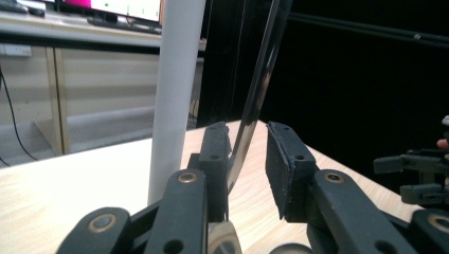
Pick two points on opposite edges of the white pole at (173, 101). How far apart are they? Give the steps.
True size ≈ 1.7 cm
Edge pixels: (156, 99), (188, 103)
Size in the image = √((188 − 156)² + (103 − 99)²) = 32 px
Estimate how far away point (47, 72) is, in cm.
110.7
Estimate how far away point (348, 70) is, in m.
1.108
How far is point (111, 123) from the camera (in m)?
1.616
